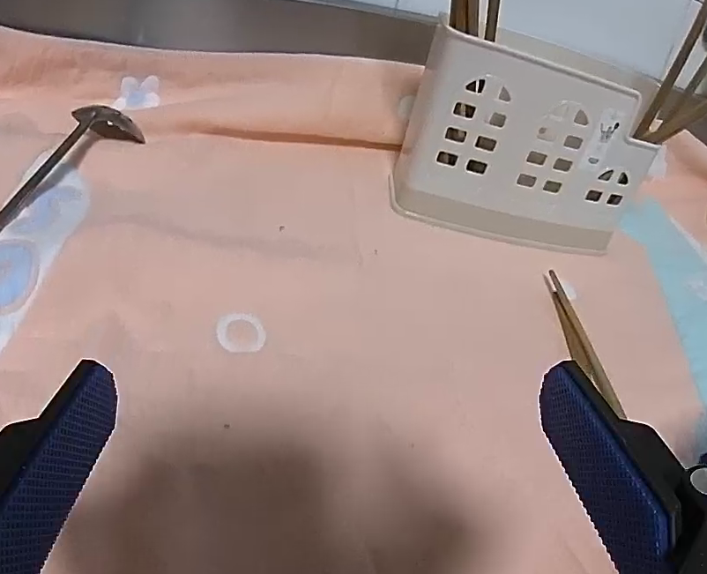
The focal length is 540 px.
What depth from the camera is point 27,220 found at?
27.7 centimetres

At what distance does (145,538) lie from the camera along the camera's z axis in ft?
0.618

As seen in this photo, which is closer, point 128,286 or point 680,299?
point 128,286

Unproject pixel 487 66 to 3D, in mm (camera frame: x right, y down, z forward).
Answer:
(88, -139, 320)

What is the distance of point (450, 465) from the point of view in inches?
9.87

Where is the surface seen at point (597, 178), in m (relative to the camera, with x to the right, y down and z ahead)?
(0.184, -0.077, 0.375)

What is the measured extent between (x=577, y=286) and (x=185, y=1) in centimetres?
38.0

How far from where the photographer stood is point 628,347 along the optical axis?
0.345m

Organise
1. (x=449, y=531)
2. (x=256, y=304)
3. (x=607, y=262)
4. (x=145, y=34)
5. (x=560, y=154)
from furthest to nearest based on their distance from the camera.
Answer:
1. (x=607, y=262)
2. (x=145, y=34)
3. (x=560, y=154)
4. (x=256, y=304)
5. (x=449, y=531)

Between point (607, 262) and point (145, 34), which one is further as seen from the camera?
point (607, 262)

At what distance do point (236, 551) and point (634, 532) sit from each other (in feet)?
0.546

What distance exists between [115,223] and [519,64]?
0.270 m

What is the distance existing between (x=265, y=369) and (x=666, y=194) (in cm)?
51.7

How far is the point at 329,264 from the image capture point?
337 mm

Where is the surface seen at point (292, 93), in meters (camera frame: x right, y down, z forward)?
(-0.050, -0.157, 0.421)

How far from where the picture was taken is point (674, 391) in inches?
12.67

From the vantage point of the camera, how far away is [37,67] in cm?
37.1

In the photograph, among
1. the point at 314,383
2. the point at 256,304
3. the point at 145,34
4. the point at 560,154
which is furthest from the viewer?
the point at 145,34

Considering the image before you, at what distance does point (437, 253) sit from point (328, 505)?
0.203m

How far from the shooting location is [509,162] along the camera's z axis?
1.198ft

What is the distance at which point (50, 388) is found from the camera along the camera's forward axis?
222 millimetres

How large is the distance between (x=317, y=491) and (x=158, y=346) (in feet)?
0.348

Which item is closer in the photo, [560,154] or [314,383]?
[314,383]
